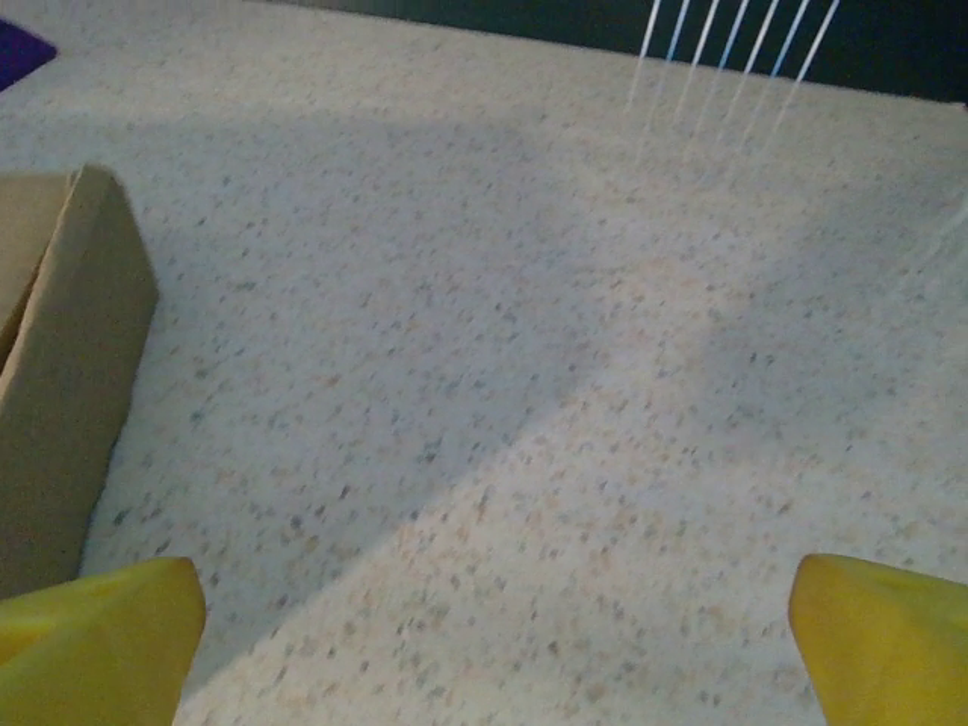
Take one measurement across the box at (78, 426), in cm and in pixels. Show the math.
True size ≈ 11.2 cm
Endpoints: (78, 171), (78, 569)
Size in the image = 569 - 171 = 398 px
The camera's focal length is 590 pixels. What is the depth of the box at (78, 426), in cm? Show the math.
Depth = focal length × true size / size in the image = 590 × 11.2 / 398 = 16.6 cm
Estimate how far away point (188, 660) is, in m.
0.092
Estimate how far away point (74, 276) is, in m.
0.157
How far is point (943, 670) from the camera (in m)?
0.064
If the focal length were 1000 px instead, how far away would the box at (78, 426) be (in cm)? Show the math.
Depth = focal length × true size / size in the image = 1000 × 11.2 / 398 = 28.1 cm
